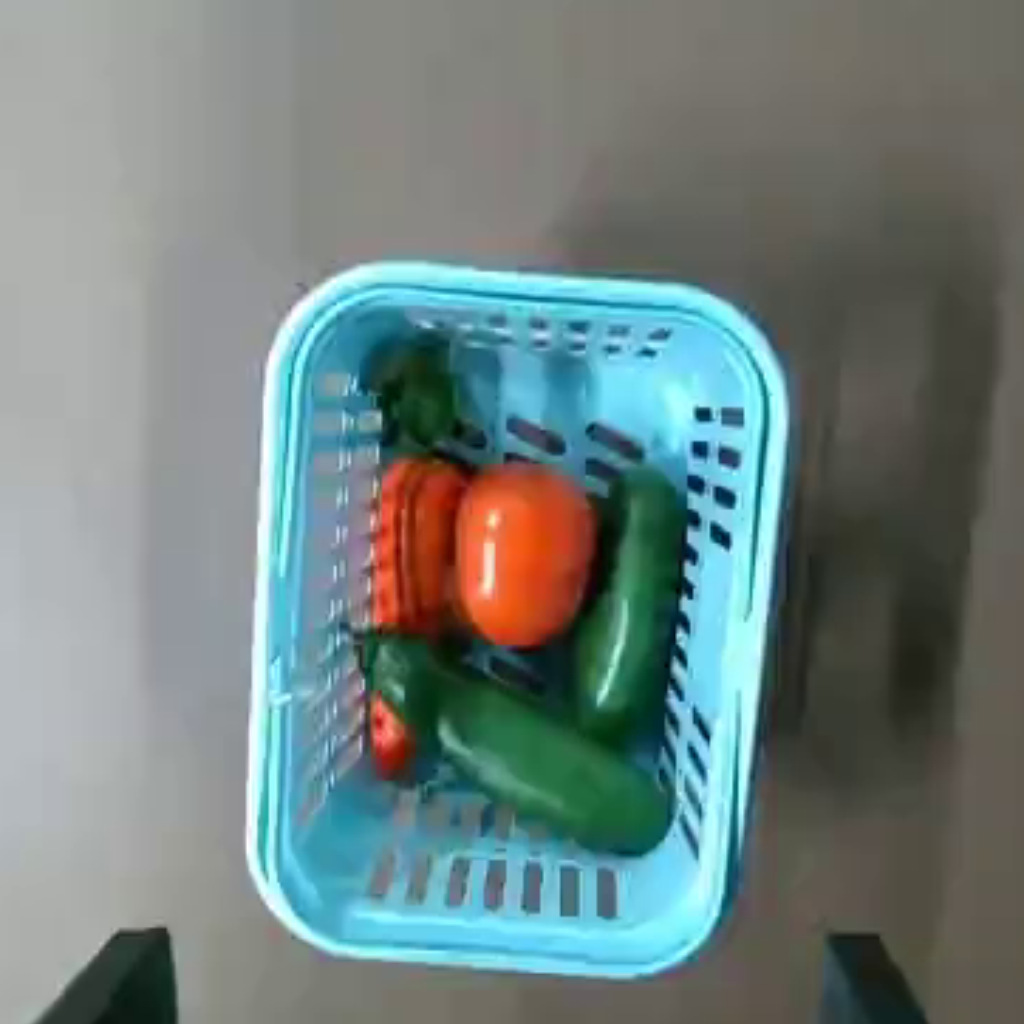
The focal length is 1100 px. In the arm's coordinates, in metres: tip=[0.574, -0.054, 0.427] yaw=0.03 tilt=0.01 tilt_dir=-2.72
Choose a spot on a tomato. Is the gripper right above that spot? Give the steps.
Tomato: pixel (521, 555)
Where the gripper would land: (555, 587)
Offset right in the picture ~ -0.015 m
Offset up in the picture ~ 0.015 m
Picture right, in the arm's axes = (cos(yaw), sin(yaw)) = (cos(0.03), sin(0.03)) = (1.000, 0.030)
Picture up, in the arm's axes = (-sin(yaw), cos(yaw)) = (-0.030, 1.000)
Move = offset right * picture right + offset up * picture up = -0.015 * (1.000, 0.030) + 0.015 * (-0.030, 1.000) = (-0.015, 0.015) m
New position = tip + move = (0.574, -0.054) + (-0.015, 0.015) = (0.559, -0.039) m
Length of the move = sqrt((-0.015)**2 + 0.015**2) = 0.021 m
Lined up (within 0.02 m)? 0.021 >= 0.02, so no
